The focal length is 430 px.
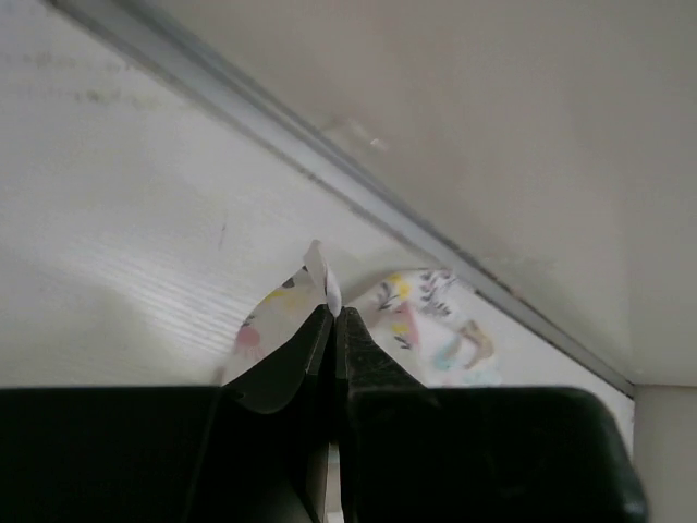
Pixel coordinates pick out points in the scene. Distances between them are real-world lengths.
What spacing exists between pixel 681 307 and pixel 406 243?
337mm

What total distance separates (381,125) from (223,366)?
19.6 centimetres

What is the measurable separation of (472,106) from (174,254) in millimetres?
203

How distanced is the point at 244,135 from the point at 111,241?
0.11m

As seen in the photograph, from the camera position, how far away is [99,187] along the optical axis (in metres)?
0.22

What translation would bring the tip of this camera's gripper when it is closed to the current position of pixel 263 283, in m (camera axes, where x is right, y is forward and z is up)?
(-0.053, 0.132, 0.006)

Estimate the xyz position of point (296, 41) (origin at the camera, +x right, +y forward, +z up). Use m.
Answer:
(-0.033, 0.253, 0.135)

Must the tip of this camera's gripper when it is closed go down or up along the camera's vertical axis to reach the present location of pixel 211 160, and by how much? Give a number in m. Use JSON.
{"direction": "up", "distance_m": 0.083}

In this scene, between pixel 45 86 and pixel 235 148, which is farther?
pixel 235 148

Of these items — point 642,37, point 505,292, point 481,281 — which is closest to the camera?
point 642,37

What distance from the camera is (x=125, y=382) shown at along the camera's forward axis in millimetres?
221

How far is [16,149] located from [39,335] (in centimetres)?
8.9

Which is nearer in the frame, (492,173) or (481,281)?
(492,173)

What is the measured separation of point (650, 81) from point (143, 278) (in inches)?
11.50

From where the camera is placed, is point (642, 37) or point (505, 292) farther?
point (505, 292)

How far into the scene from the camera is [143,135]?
24.0 centimetres

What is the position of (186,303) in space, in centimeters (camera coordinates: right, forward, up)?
(-9.5, 24.6, -2.1)

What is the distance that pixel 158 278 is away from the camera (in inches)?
9.33

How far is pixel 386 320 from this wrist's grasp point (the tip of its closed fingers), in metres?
0.18

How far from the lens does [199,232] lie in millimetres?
256

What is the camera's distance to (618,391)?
0.71 m

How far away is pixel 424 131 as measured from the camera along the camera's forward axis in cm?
30.1

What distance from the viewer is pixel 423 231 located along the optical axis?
40.3 cm

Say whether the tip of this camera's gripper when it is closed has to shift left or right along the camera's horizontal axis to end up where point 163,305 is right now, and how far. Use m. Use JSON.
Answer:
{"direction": "left", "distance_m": 0.099}

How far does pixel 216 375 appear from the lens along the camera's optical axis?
25.3 cm

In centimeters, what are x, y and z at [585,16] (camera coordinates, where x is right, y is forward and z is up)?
(11.1, 20.1, 11.9)

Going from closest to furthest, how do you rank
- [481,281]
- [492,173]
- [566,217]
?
[492,173] < [566,217] < [481,281]
